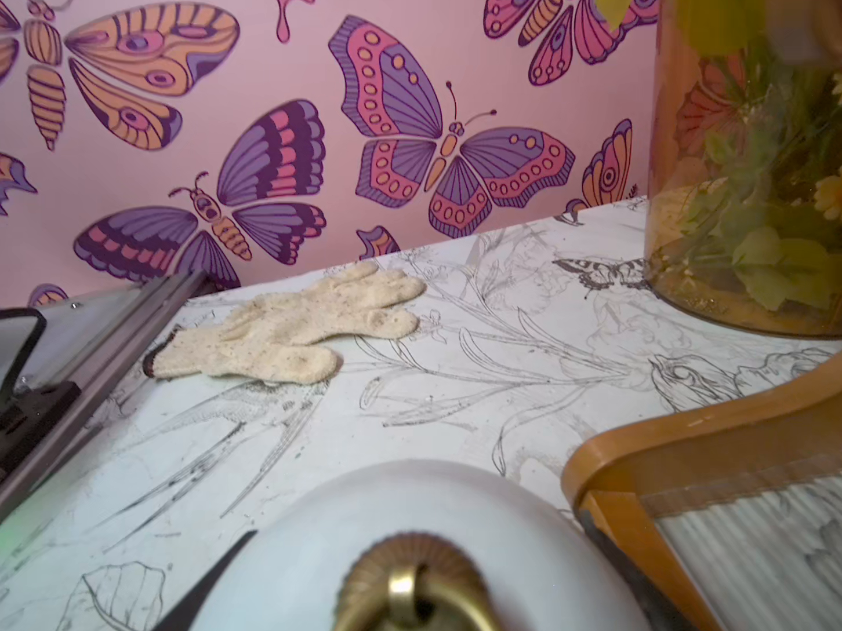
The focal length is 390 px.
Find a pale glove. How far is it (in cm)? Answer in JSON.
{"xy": [259, 344], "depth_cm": 29.5}
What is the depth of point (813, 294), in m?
0.202
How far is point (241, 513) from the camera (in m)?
0.188
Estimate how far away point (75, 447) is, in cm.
25.4
